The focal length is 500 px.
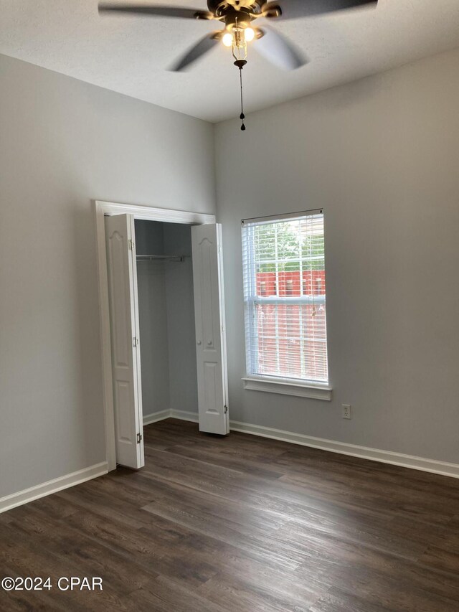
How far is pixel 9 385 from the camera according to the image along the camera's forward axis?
3.45 m

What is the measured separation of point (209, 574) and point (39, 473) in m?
1.66

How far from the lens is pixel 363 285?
4.09 meters

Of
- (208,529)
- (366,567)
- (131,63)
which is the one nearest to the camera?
(366,567)

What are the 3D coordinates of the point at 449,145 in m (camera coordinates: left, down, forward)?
(-1.60, -1.17, 3.62)

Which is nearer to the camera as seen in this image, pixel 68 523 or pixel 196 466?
pixel 68 523

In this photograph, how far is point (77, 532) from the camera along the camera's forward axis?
3.05m

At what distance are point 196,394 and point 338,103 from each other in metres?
3.22

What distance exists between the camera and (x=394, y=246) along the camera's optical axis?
390 cm

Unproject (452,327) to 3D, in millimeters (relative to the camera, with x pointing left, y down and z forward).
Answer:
(-1633, 158, 3643)

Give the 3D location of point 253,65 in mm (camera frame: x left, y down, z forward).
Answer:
(-180, -1800, 3721)

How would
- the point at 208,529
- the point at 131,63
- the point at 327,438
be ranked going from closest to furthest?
the point at 208,529, the point at 131,63, the point at 327,438

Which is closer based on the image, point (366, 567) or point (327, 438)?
point (366, 567)

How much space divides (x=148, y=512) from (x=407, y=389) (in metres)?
2.14

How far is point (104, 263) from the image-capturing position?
4.04 meters

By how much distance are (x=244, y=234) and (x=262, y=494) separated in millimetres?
2487

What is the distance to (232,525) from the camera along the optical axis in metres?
3.08

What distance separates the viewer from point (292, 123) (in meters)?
4.50

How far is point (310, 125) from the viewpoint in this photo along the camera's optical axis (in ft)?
14.4

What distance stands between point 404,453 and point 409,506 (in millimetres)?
761

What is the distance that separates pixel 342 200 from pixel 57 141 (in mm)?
2328

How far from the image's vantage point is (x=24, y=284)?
354cm

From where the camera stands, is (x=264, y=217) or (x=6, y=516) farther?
(x=264, y=217)
